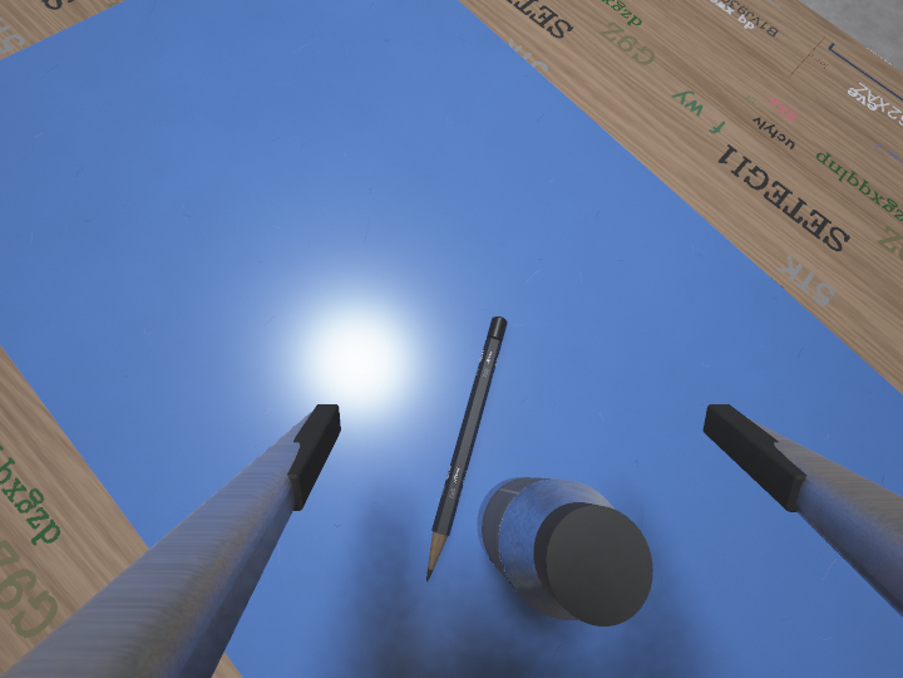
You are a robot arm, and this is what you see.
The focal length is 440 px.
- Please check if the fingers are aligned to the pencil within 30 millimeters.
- no
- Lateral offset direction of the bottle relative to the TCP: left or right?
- right
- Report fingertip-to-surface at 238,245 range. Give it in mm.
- 187 millimeters
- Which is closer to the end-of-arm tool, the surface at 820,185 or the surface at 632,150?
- the surface at 632,150
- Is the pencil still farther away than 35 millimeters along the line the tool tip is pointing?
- yes
